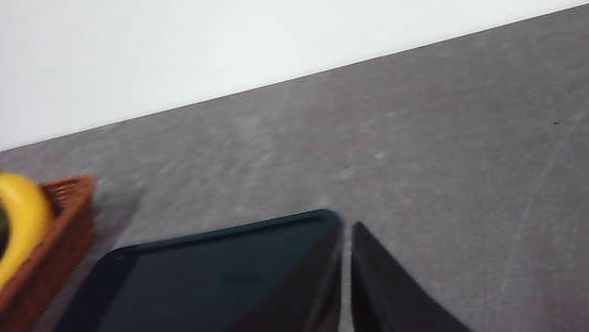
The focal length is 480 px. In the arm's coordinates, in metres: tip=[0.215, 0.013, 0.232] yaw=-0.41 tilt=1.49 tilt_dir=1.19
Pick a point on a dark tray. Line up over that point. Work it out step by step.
Dark tray: pixel (198, 297)
Spot straight below the gripper: below the picture
Offset right in the picture ~ -0.199 m
Offset up in the picture ~ 0.215 m
Picture right, in the arm's axes = (cos(yaw), sin(yaw)) = (cos(-0.41), sin(-0.41)) = (0.917, -0.399)
Picture up, in the arm's axes = (-sin(yaw), cos(yaw)) = (0.399, 0.917)
Move = offset right * picture right + offset up * picture up = -0.199 * (0.917, -0.399) + 0.215 * (0.399, 0.917) = (-0.097, 0.277) m
New position = tip + move = (0.215, 0.013) + (-0.097, 0.277) = (0.118, 0.290) m
Distance to move = sqrt((-0.097)**2 + 0.277**2) = 0.293 m
Lined up to begin with (within 0.02 m)? 0.293 >= 0.02, so no
